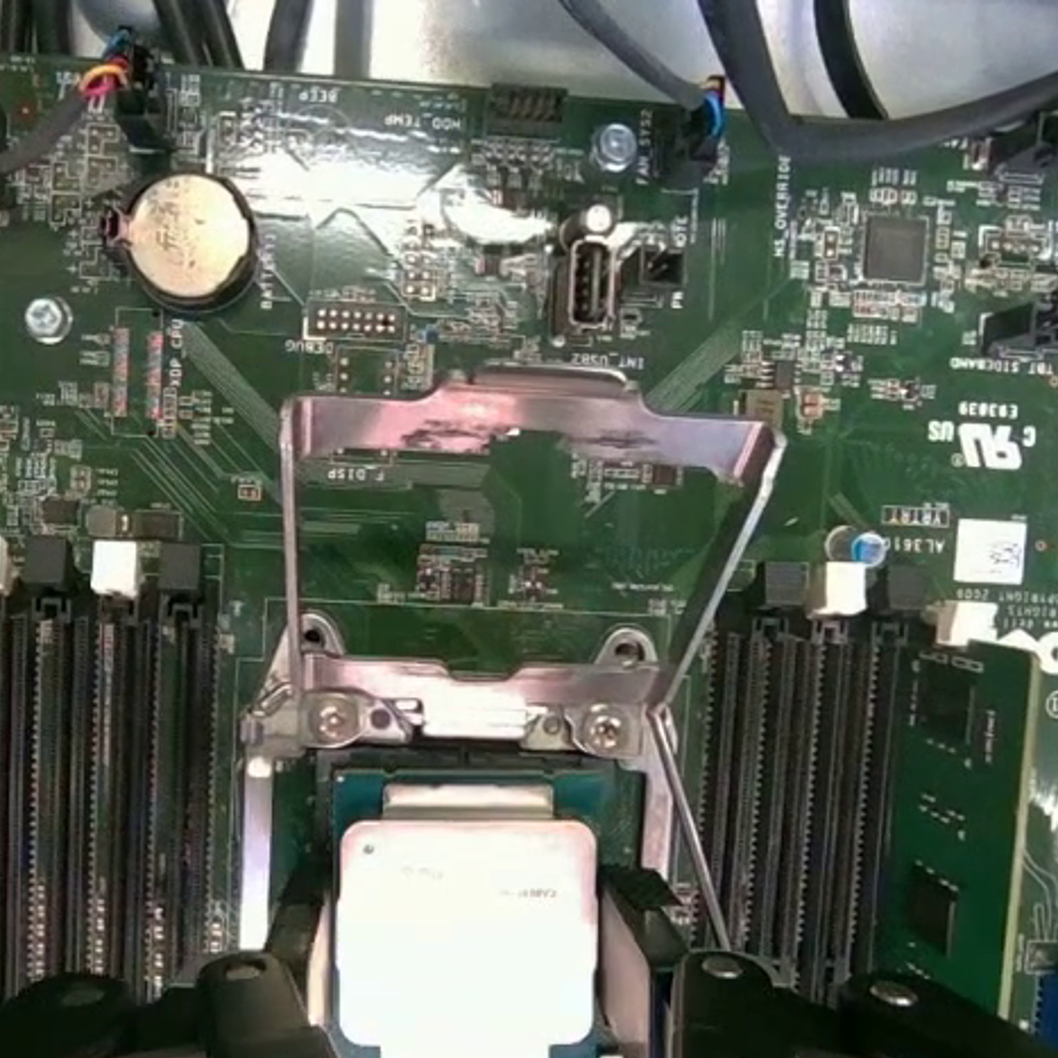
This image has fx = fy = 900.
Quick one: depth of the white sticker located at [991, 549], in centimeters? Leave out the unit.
16.4
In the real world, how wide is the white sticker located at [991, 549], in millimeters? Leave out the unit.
14
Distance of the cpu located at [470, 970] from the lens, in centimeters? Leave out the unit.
14.8
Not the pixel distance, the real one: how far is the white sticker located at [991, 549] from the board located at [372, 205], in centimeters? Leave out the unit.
12.9
